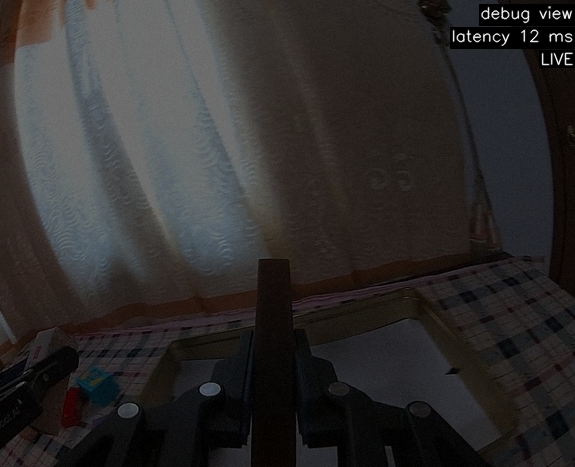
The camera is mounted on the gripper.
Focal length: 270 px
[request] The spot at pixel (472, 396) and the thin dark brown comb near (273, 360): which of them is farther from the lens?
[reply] the spot at pixel (472, 396)
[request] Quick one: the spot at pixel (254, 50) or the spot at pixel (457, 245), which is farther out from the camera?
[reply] the spot at pixel (457, 245)
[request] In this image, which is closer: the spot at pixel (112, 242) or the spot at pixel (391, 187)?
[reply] the spot at pixel (391, 187)
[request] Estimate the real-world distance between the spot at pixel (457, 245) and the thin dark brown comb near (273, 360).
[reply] about 15.3 inches
